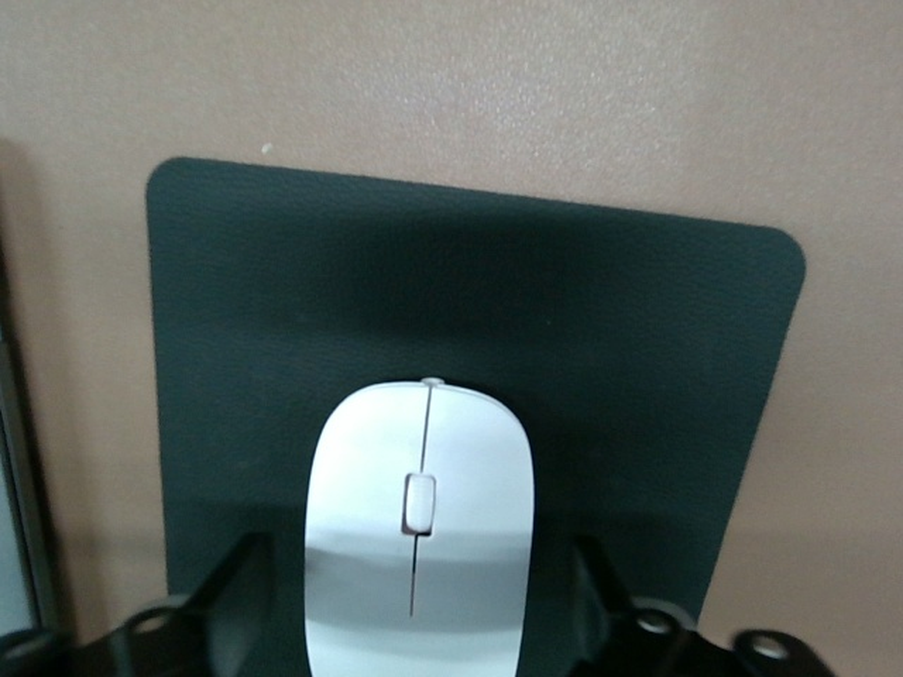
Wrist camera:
Prompt: How far are the pincers' tips from the mouse at x=418, y=529 (centimetres)?
Response: 2.3

